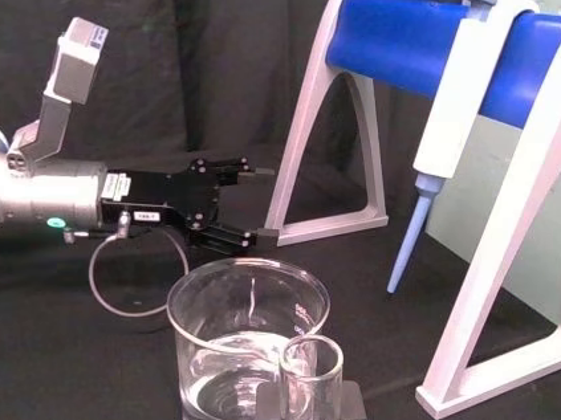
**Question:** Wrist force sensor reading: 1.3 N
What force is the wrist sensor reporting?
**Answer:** 1.3 N

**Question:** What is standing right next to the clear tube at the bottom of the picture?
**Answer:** A wide, clear glass beaker is right next to the tube.

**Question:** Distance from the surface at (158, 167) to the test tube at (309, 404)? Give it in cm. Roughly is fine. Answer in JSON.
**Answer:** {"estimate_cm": 73}

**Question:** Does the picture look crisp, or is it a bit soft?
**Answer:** The picture looks a bit soft and grainy, though the main objects are still easy to make out.

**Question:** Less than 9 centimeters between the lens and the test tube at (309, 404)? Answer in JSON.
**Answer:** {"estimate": false}

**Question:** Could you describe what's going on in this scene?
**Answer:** It looks like a robotic lab setup on a dark surface with a black curtain behind it. A robot arm with a black gripper reaches in from the left, and clear glassware sits at the front. On the right, a white and blue pipette hangs from a stand with a blue crossbar.

